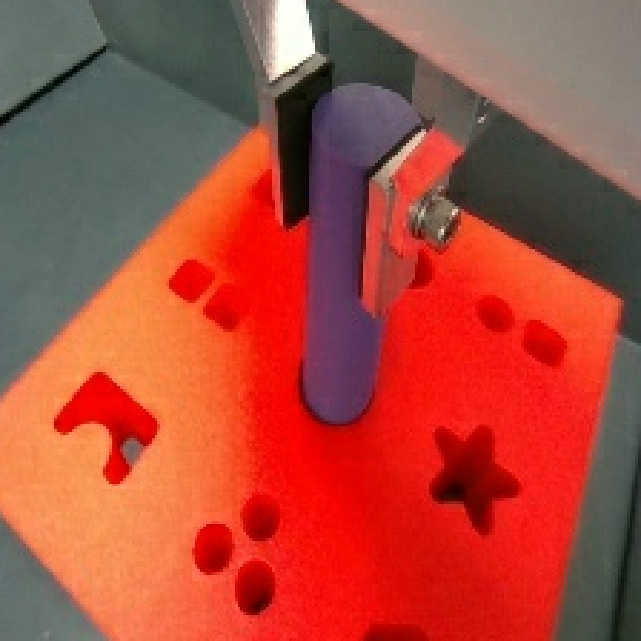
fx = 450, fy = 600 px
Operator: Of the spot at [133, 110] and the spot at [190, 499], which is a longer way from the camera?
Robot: The spot at [133, 110]
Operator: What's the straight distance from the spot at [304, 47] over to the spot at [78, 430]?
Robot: 0.150 meters
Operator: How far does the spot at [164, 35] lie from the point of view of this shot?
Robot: 0.392 meters
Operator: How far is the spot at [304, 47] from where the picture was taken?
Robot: 0.128 meters
